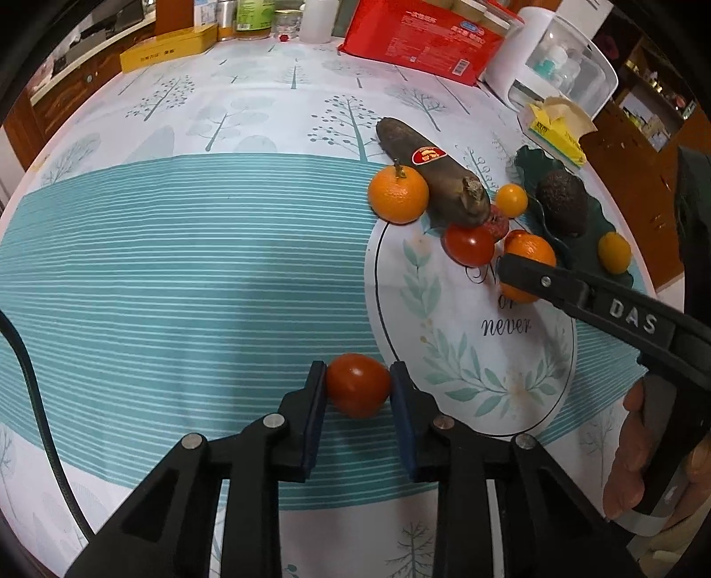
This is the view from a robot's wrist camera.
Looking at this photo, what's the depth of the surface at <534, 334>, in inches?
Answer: 6.8 in
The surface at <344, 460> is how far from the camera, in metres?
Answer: 0.116 m
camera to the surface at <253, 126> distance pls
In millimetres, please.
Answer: 191 mm
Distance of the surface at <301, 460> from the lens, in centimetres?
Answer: 6.3 cm
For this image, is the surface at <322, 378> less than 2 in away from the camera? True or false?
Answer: False
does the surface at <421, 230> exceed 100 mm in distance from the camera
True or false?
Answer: True
